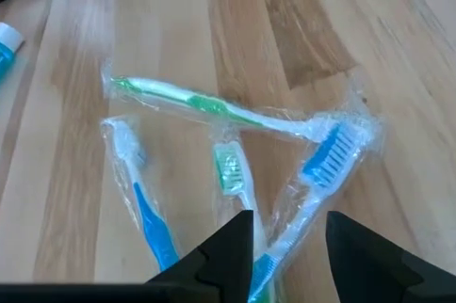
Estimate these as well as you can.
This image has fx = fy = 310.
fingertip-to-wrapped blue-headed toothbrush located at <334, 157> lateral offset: 25 mm to the right
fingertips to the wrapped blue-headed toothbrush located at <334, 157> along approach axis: 43 mm
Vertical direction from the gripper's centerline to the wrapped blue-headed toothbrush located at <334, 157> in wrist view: Up
